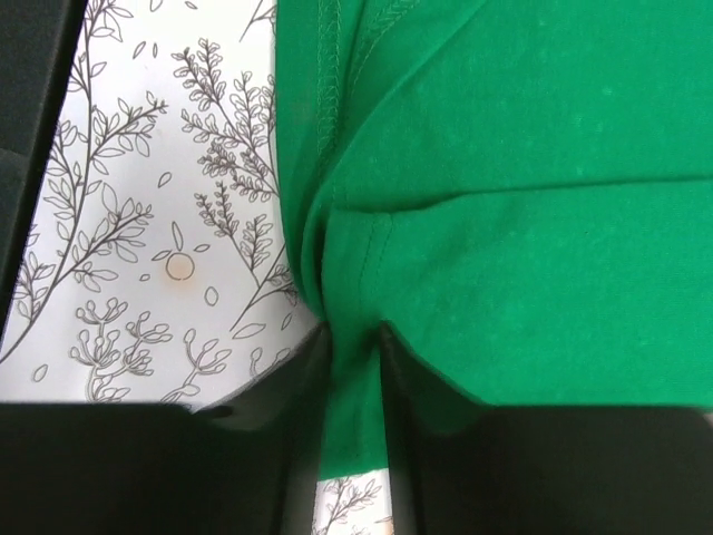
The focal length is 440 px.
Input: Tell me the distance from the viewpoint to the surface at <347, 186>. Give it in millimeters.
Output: I'd estimate 142 mm.
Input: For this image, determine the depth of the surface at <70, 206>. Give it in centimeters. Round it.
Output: 13 cm from the camera.
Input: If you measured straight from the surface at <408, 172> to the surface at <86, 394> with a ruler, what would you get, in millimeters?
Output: I get 131 mm.
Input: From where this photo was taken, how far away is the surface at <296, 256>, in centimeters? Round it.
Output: 14 cm, roughly.
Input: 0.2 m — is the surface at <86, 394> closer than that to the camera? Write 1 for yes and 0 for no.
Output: 1
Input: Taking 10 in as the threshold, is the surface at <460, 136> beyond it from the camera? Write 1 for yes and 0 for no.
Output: 0
